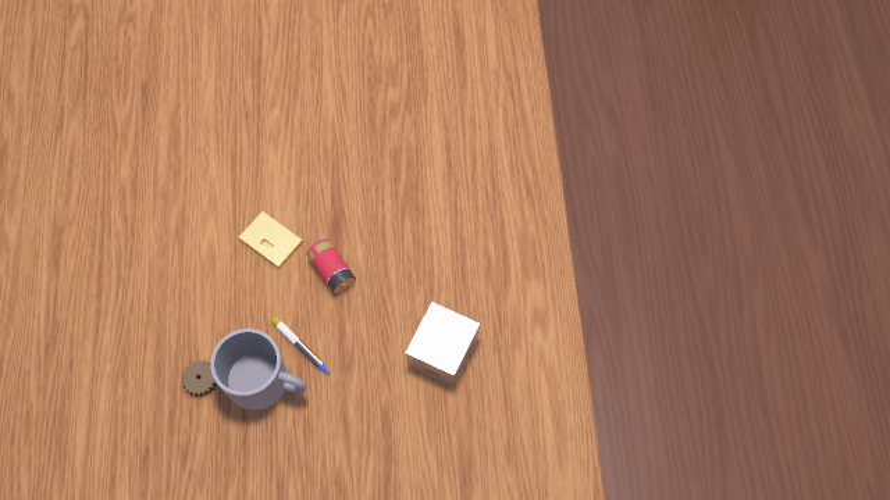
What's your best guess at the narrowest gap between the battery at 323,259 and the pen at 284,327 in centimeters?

Around 6.7 centimetres

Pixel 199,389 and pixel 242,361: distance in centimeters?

Around 5.9 centimetres

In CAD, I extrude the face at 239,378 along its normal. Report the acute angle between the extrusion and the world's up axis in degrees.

Around 0 deg

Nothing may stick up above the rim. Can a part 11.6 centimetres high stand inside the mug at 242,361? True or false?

False

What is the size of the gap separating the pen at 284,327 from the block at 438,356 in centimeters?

Around 9.1 centimetres

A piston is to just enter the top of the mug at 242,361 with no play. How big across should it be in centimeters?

Around 6.9 centimetres

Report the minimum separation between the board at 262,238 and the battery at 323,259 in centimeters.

Around 2.0 centimetres

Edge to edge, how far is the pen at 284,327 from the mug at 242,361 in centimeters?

Around 2.2 centimetres

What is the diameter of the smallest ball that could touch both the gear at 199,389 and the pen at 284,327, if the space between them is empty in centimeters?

Around 8.4 centimetres

